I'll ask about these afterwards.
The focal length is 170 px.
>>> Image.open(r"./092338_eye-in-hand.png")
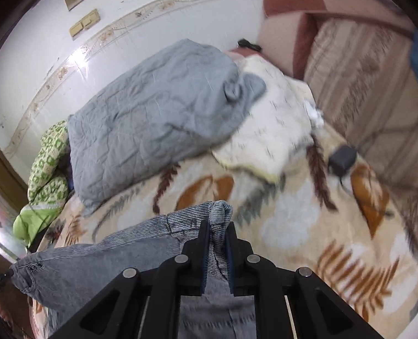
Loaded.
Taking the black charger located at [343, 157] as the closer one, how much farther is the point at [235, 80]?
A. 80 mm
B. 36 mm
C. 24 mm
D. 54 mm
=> A. 80 mm
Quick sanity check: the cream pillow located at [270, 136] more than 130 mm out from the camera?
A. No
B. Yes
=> B. Yes
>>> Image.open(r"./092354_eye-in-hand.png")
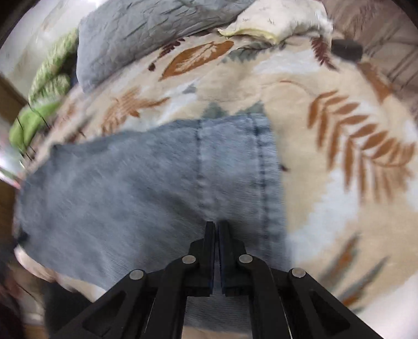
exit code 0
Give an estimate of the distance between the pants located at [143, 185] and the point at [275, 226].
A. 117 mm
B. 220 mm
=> A. 117 mm
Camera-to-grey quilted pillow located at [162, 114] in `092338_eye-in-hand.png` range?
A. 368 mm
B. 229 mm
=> A. 368 mm
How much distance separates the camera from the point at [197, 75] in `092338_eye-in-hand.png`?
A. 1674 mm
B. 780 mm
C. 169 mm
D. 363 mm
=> D. 363 mm
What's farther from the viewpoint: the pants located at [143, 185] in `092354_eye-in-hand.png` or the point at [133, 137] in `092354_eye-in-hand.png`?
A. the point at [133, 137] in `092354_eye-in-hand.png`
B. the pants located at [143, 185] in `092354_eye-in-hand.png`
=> A. the point at [133, 137] in `092354_eye-in-hand.png`
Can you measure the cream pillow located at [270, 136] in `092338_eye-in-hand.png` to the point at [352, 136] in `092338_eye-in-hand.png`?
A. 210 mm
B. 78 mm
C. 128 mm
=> A. 210 mm
